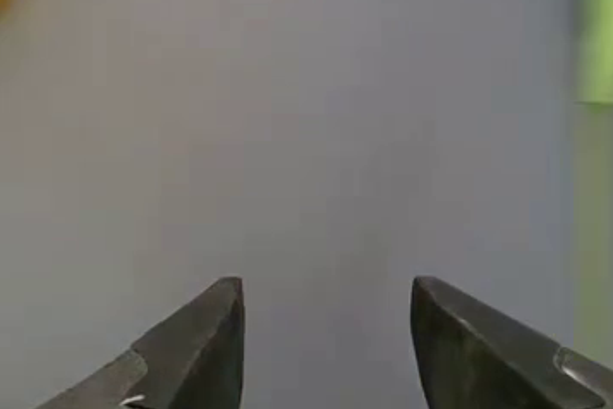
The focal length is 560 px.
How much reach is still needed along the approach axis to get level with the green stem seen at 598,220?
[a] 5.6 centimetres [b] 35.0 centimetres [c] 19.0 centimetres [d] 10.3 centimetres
[d]
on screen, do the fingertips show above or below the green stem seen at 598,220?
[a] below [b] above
[a]
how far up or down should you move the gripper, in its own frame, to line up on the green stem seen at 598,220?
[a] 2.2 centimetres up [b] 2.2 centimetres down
[b]
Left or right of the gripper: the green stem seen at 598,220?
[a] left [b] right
[b]
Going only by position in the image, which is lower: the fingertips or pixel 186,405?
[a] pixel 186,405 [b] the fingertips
[a]
